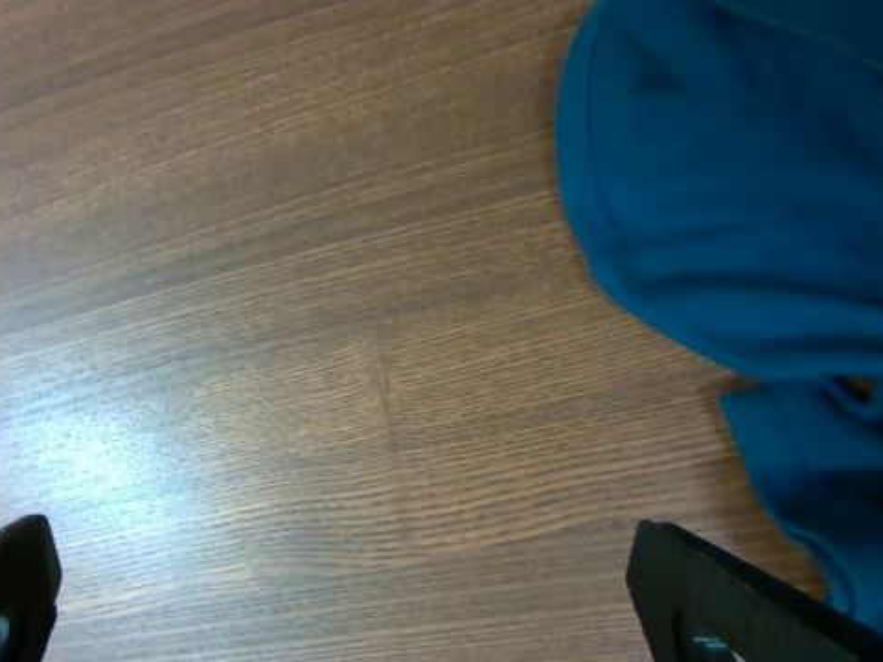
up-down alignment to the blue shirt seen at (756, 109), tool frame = up 2.1 in
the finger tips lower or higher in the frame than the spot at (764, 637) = higher
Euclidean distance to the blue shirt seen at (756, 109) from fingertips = 9.4 in
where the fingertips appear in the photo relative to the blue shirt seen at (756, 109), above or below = below
